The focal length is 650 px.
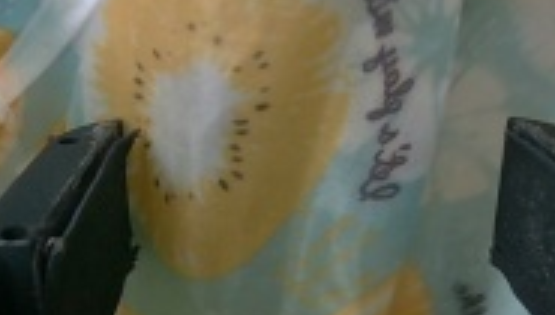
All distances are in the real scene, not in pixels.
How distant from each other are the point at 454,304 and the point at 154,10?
92 mm

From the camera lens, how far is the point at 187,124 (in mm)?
93

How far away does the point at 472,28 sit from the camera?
0.542 feet

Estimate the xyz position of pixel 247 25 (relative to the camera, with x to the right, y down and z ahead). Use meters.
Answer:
(-0.004, -0.018, 0.087)

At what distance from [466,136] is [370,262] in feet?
0.19

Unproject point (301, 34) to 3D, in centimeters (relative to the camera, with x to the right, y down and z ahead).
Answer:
(0.3, -1.7, 8.7)

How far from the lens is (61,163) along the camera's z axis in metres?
0.08

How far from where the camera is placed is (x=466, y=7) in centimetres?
16.8

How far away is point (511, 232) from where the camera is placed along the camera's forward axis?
96mm

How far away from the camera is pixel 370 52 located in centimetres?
8.9

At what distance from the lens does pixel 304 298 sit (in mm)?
123

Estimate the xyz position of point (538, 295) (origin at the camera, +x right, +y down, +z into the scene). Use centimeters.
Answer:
(3.5, 1.8, 8.9)

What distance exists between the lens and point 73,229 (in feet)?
0.24

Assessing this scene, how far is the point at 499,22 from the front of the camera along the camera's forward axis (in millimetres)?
164

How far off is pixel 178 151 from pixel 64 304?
30 mm

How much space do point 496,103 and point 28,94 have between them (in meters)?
0.11

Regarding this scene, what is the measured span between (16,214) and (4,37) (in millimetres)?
82
